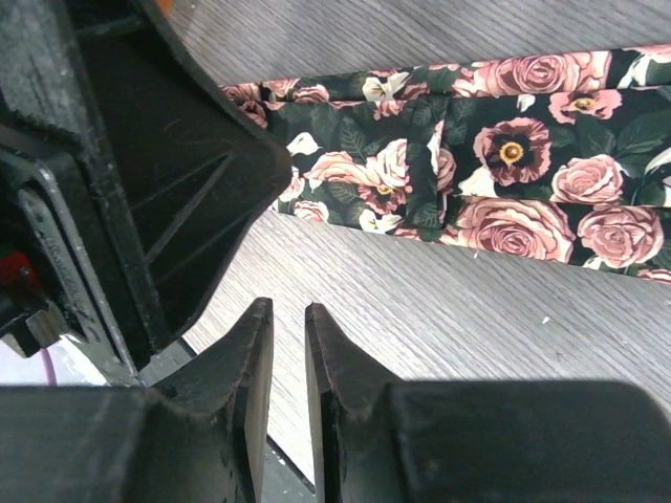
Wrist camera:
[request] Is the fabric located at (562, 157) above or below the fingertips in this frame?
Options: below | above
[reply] above
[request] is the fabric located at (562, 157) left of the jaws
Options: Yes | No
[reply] No
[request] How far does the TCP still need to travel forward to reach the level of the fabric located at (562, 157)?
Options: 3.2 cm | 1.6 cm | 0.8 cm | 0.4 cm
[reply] 3.2 cm
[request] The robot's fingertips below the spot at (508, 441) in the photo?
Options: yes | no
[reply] no
